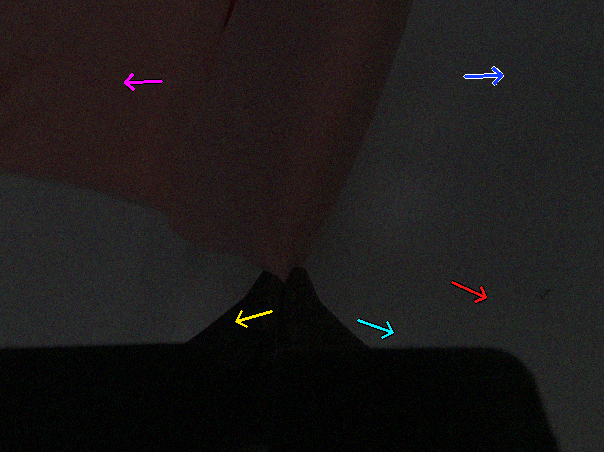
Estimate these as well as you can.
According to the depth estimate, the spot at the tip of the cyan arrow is 332 millimetres from the camera.
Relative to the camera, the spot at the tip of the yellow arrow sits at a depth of 93 millimetres.
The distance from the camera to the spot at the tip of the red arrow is 344 millimetres.
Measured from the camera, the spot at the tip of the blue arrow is 369 millimetres away.
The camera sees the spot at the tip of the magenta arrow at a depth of 318 millimetres.
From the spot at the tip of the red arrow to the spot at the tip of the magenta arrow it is 337 millimetres.
